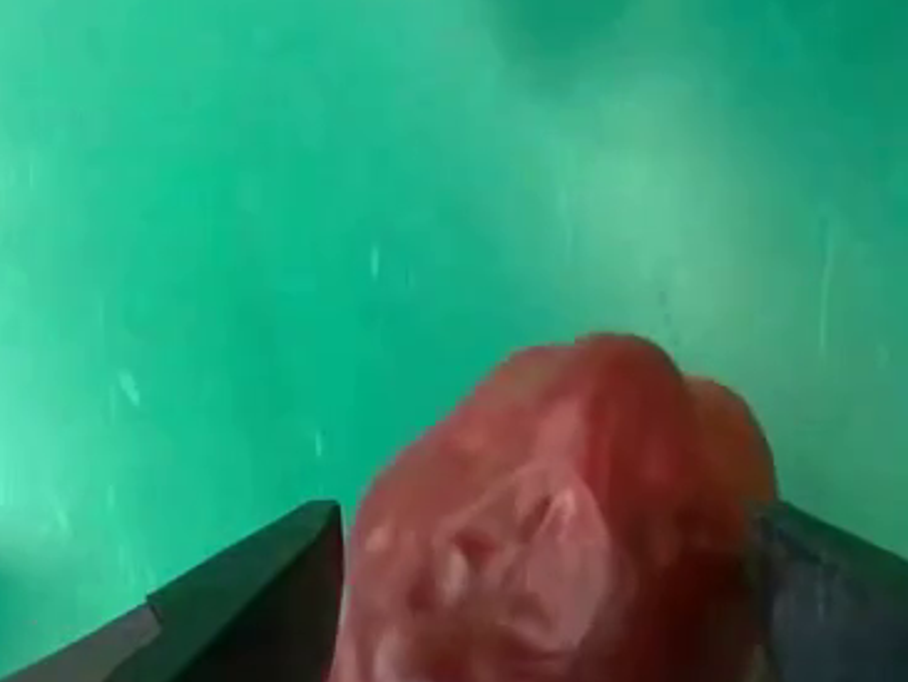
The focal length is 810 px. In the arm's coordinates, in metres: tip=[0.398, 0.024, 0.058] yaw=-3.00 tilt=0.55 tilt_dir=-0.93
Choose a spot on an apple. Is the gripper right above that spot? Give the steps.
Apple: pixel (548, 621)
Where the gripper would land: (555, 543)
Gap right in the picture ≈ 0.001 m
Gap up in the picture ≈ -0.009 m
Picture right, in the arm's axes = (cos(yaw), sin(yaw)) = (cos(-3.00), sin(-3.00)) = (-0.990, -0.141)
Picture up, in the arm's axes = (-sin(yaw), cos(yaw)) = (0.141, -0.990)
Move = gap right * picture right + gap up * picture up = 0.001 * (-0.990, -0.141) + (-0.009) * (0.141, -0.990) = (-0.002, 0.009) m
Target = tip + move = (0.398, 0.024) + (-0.002, 0.009) = (0.396, 0.033) m
Length of the move = sqrt((-0.002)^2 + 0.009^2) = 0.009 m
Lined up (within 0.02 m)? 0.009 < 0.02, so yes
